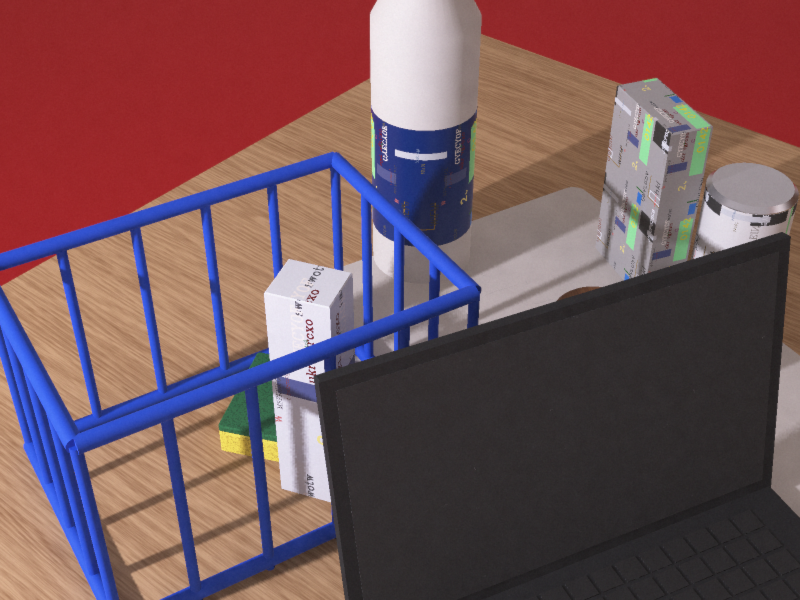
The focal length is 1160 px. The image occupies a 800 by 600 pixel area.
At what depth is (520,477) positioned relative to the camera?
0.72 m

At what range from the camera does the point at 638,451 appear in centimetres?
75.5

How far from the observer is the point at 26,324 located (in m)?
0.98

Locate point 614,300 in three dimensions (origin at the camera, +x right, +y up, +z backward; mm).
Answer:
(128, 0, -695)

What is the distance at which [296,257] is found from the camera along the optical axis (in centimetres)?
105.7

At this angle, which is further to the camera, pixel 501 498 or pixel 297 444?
pixel 297 444

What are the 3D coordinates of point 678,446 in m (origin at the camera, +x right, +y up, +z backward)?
(0.184, -0.097, -0.769)

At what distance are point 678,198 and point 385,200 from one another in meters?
0.27

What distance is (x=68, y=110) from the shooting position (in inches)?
117.86

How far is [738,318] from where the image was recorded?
74.5 centimetres

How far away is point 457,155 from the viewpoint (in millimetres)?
955

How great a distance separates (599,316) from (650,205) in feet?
0.95

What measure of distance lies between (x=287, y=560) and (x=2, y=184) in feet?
7.09

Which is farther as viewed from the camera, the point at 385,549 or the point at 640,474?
the point at 640,474

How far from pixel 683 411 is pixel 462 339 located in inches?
7.32

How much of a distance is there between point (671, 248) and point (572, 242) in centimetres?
11.9

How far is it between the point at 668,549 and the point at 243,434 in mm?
310

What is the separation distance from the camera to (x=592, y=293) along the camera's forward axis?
0.69 metres

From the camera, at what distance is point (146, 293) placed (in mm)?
838

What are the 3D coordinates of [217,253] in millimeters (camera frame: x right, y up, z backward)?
(-166, 42, -1061)
